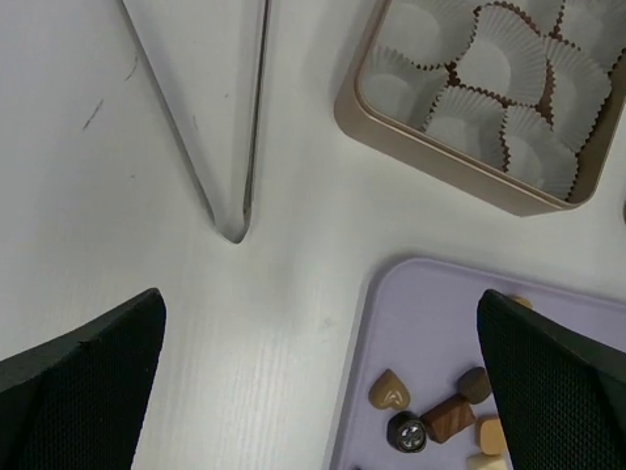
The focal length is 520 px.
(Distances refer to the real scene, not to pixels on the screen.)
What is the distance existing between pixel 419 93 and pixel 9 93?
27.3cm

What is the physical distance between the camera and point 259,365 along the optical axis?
35.3 centimetres

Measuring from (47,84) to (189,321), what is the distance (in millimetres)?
179

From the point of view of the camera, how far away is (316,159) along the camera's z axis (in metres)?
0.369

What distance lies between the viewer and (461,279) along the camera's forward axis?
381 millimetres

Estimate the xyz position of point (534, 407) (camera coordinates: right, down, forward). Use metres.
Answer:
(0.049, 0.038, 0.110)

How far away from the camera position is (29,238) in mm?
332

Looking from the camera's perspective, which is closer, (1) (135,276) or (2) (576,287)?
(1) (135,276)

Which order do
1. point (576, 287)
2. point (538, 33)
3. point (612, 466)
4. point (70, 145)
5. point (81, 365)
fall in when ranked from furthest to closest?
point (576, 287), point (538, 33), point (70, 145), point (81, 365), point (612, 466)

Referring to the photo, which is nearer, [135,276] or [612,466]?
[612,466]

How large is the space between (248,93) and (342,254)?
131 millimetres

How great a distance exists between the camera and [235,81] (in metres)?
0.361

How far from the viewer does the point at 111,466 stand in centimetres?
11.4

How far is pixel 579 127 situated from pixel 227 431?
1.115 ft

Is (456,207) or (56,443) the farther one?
(456,207)

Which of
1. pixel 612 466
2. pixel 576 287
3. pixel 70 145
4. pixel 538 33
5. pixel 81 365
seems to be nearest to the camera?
pixel 612 466

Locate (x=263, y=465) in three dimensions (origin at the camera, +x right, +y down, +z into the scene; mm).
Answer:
(-34, 158, 349)

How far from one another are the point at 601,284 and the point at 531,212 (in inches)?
3.83

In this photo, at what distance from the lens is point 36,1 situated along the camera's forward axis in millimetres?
341

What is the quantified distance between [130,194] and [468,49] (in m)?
0.252

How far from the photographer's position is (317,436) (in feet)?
1.169

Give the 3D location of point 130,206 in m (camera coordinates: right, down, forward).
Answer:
(-0.120, -0.019, 0.344)

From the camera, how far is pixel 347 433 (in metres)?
0.352
